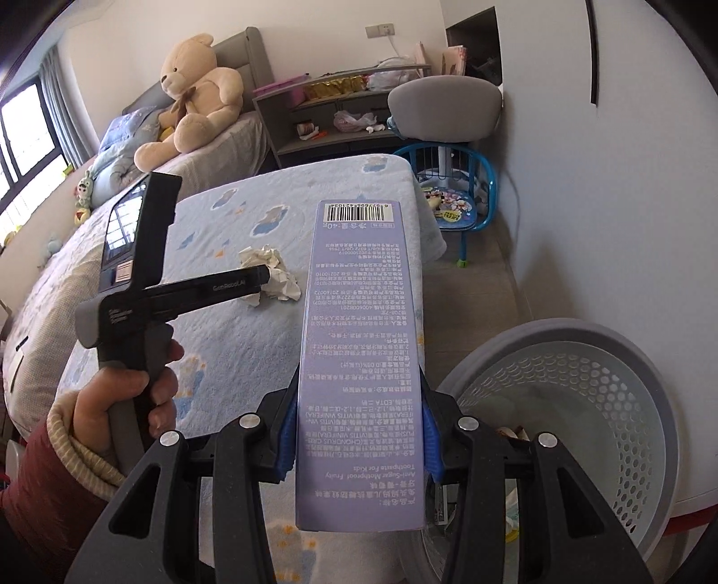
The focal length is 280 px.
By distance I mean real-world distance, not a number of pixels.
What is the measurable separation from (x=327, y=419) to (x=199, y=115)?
1342 mm

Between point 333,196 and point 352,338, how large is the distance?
38.3 centimetres

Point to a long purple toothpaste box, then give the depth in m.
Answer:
[359, 350], 0.099 m

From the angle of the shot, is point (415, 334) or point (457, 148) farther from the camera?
point (457, 148)

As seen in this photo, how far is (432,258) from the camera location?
0.557 meters

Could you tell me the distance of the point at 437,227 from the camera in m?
0.550

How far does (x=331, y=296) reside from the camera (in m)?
0.109

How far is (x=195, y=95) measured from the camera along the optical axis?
1035 mm

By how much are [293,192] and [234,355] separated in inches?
13.19

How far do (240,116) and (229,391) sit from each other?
1.663m

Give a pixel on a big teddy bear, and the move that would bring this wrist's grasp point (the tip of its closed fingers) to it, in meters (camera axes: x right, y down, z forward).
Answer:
(197, 89), offset (-0.929, -1.247, 0.889)

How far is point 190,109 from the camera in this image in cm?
107.3

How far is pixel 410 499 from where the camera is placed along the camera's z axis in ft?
0.236

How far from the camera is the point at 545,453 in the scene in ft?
0.185

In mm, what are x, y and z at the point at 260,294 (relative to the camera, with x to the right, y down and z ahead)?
(-117, -7, 311)

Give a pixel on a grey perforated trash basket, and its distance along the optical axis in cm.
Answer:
(583,404), 21.5 cm

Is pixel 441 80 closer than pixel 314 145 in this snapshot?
Yes

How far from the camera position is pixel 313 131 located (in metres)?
1.213

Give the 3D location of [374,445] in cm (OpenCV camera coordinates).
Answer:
(0.5, 4.7, 8.2)

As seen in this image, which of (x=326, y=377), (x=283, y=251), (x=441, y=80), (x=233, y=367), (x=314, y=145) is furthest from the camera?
(x=314, y=145)
